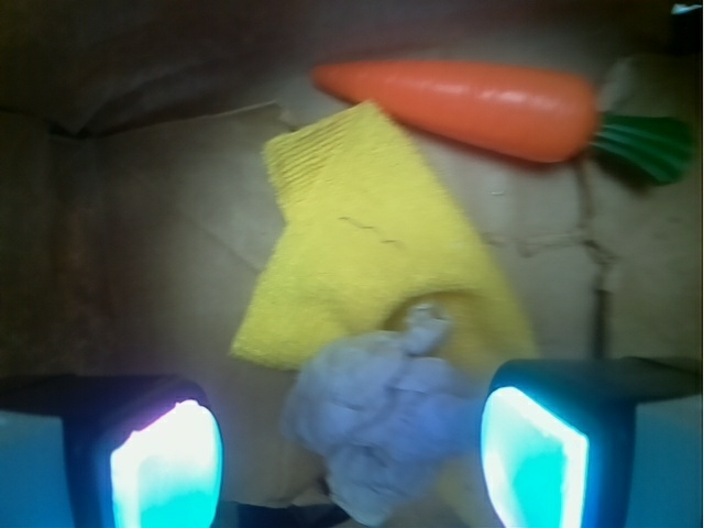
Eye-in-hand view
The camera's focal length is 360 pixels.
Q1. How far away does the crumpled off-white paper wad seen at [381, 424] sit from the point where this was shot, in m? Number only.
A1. 0.08

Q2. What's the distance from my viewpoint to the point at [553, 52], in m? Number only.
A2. 0.13

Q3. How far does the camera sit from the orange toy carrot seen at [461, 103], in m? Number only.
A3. 0.11

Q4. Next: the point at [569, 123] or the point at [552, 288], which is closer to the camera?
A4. point at [569, 123]

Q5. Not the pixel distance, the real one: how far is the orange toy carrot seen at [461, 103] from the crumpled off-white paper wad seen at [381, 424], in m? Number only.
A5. 0.10

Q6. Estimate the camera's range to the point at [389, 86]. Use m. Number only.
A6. 0.12

